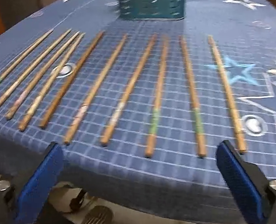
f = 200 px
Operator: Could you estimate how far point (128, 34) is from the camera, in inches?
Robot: The camera sees point (128, 34) at a depth of 13.7 in.
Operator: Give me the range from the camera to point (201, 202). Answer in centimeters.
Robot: Measured from the camera, point (201, 202) is 15.7 cm away.
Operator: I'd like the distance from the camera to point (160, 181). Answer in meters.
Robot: The depth of point (160, 181) is 0.156 m.
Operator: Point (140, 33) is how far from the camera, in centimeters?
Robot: The estimated depth of point (140, 33) from the camera is 34.7 cm.
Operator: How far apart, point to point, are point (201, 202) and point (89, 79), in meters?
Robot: The distance of point (201, 202) from point (89, 79) is about 0.195 m.
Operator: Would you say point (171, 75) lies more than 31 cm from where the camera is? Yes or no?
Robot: no
